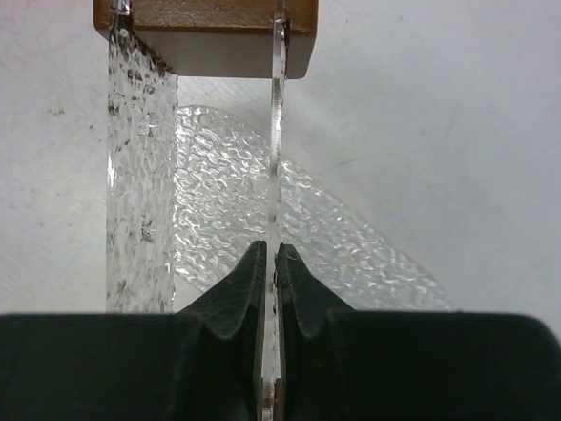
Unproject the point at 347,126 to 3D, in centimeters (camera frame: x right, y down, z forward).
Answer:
(5.0, -6.3, 27.9)

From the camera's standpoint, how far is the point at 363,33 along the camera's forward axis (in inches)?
10.80

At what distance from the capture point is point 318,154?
0.279m

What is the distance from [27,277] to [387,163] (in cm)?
28.0

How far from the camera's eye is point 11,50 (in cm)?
26.1

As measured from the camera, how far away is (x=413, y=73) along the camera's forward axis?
0.279 meters

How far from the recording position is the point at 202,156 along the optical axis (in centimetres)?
27.3

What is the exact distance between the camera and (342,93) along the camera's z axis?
0.908 feet

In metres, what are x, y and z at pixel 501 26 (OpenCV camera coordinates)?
(0.167, -0.139, 0.280)

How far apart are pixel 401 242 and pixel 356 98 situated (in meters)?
0.114

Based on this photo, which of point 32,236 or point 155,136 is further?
point 32,236

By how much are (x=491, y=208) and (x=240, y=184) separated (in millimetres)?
194

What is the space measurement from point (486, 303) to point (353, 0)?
253 mm

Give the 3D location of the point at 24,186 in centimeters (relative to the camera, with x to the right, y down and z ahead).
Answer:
(-18.5, -1.7, 26.8)

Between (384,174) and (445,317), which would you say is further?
(384,174)

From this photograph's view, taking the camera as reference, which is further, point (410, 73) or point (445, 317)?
point (410, 73)

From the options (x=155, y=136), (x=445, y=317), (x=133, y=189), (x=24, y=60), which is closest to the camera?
(x=445, y=317)

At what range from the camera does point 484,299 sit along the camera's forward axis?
29.5cm

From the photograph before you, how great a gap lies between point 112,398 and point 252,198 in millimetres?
248

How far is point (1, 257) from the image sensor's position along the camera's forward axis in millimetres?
271

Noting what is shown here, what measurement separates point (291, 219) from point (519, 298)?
19.3 cm

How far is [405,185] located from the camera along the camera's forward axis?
285mm

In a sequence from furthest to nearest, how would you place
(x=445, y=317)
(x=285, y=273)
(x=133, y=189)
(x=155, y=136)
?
(x=155, y=136) > (x=133, y=189) > (x=285, y=273) > (x=445, y=317)
